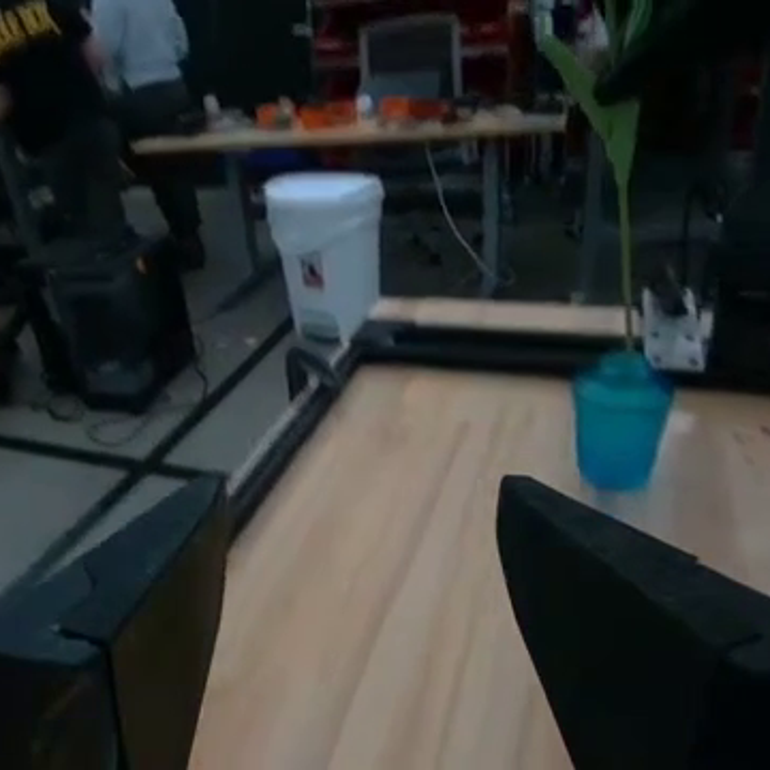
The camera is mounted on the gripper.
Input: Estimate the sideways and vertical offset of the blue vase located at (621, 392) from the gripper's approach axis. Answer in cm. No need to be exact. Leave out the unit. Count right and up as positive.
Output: (20, -11)
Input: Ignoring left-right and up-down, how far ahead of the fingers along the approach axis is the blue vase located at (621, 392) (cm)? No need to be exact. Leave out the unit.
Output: 36
